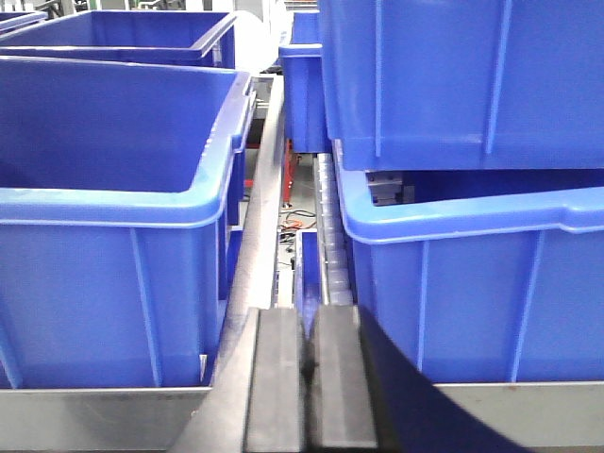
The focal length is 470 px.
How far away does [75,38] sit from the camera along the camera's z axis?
37.55 inches

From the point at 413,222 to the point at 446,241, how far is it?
0.100 feet

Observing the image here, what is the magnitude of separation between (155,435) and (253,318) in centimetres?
31.2

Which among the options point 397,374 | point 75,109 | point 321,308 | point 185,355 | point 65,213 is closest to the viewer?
point 397,374

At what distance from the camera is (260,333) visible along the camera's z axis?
0.104m

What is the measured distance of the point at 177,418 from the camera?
357mm

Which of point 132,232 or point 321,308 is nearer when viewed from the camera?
point 321,308

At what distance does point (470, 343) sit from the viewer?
338mm

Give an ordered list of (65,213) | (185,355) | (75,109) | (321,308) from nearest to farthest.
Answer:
(321,308) → (65,213) → (185,355) → (75,109)

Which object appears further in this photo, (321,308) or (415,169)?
(415,169)

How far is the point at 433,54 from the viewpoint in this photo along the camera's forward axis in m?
0.317

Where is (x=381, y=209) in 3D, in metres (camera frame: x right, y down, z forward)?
(0.052, -0.001, 0.298)

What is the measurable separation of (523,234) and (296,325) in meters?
0.232

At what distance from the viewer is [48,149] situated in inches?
22.81

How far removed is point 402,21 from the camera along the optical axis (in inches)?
12.16

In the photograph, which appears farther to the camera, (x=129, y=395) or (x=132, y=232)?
(x=129, y=395)

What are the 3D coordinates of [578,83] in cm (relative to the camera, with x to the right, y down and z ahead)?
(18.9, -8.7, 32.1)

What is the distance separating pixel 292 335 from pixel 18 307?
0.273m

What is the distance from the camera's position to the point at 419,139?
34.3cm

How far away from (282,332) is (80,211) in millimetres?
200

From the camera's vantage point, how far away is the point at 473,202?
29.3 centimetres

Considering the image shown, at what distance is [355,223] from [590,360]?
0.211 meters

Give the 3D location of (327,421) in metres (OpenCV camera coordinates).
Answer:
(0.004, 0.036, 0.079)
